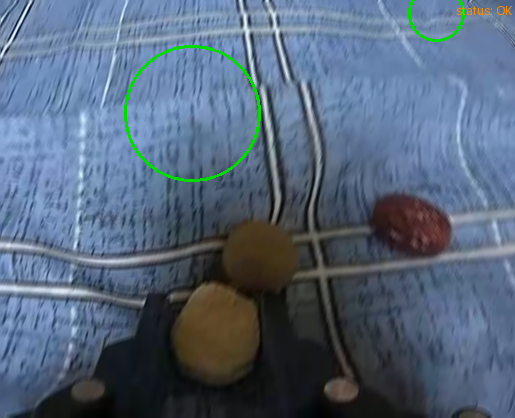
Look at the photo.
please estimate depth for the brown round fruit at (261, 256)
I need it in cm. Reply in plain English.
The brown round fruit at (261, 256) is at a depth of 12.1 cm.

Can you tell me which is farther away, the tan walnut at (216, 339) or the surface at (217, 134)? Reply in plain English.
Of the tan walnut at (216, 339) and the surface at (217, 134), the one with the larger depth is the surface at (217, 134).

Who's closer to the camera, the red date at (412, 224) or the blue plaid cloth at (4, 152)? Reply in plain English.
Of the red date at (412, 224) and the blue plaid cloth at (4, 152), the lower depth value goes to the red date.

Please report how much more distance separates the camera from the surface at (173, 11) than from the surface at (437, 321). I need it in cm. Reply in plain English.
From the camera, the surface at (173, 11) is more distant than the surface at (437, 321) by 9.8 cm.

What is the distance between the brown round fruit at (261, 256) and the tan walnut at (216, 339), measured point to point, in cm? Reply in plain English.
The Euclidean distance from the brown round fruit at (261, 256) to the tan walnut at (216, 339) measures 2.8 cm.

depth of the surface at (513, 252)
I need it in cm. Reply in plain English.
The distance from the camera to the surface at (513, 252) comes out to 14.2 cm.

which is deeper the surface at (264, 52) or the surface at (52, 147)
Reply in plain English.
As for the surface at (264, 52) and the surface at (52, 147), the farther away is the surface at (264, 52).

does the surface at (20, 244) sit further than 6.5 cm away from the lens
Yes.

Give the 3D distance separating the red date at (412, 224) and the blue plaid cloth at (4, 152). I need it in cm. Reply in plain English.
From the red date at (412, 224) to the blue plaid cloth at (4, 152) it is 15.5 cm.

